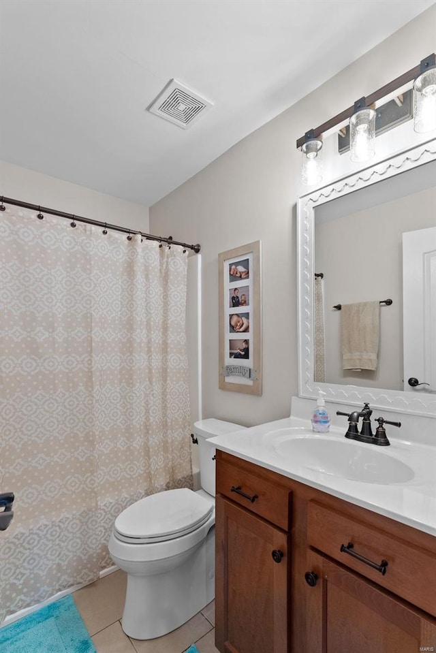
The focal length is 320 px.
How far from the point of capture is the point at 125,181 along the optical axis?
7.79ft

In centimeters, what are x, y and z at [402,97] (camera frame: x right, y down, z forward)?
(70, -87, 123)

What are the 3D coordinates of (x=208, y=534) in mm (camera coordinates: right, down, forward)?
(-46, 1036, 1602)

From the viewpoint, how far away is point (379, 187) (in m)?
1.29

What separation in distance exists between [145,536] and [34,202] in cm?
215

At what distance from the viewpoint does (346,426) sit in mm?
1355

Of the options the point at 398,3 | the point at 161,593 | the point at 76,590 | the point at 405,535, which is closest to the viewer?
the point at 405,535

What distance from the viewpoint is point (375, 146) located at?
1.30 m

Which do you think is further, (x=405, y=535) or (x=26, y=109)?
(x=26, y=109)

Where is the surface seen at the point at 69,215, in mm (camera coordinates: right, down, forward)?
(-810, -604, 1753)

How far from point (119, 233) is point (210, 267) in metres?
0.62

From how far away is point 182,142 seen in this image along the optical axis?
193 cm

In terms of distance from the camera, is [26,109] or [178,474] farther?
[178,474]

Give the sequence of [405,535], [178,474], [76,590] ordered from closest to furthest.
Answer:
[405,535] < [76,590] < [178,474]

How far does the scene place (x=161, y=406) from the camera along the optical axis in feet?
6.86

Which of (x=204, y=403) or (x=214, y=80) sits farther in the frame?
(x=204, y=403)

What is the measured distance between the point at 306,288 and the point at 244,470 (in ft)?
2.82

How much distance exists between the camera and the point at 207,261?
2.18 meters

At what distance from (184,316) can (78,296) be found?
2.33ft

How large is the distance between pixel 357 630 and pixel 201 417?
1.49 metres

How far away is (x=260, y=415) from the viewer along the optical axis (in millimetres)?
1763

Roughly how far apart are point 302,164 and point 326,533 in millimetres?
1446

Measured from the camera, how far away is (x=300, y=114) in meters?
1.58
